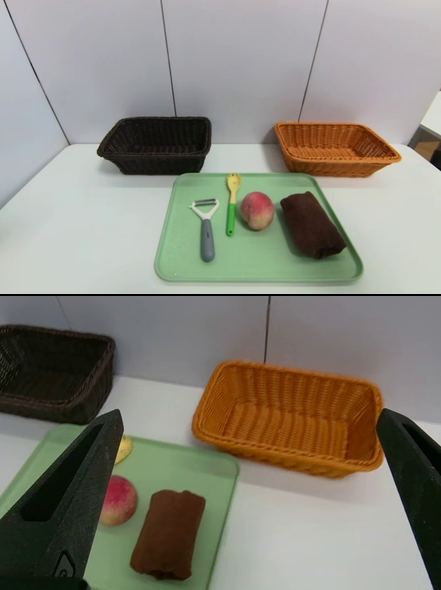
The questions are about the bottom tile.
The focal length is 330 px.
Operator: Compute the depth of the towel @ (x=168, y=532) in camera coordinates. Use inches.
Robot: 17.9 in
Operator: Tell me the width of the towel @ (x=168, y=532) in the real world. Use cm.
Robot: 7.5 cm
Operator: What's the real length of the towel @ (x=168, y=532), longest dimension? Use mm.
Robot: 121 mm
